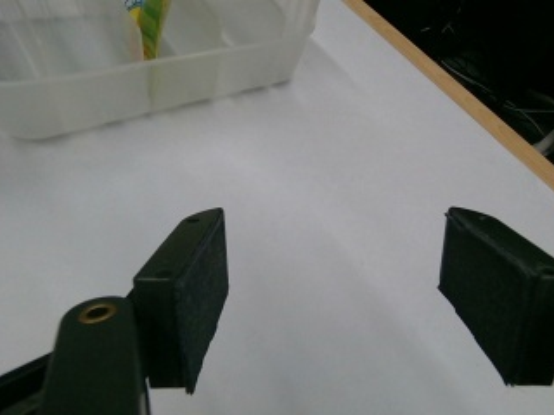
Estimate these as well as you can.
Q1. What is the depth value of the tub seen at [109, 78]? Report lengths in cm.
A1. The depth is 21.7cm.

Q2. If you measured straight from the pouch seen at [148, 21] to the tub seen at [109, 78] with a ruler, what would you get? Report lengths in cm.
A2. My estimate is 3.9cm.

Q3. Depth reading at the pouch seen at [148, 21]? Report lengths in cm.
A3. I'd say 21.8cm.

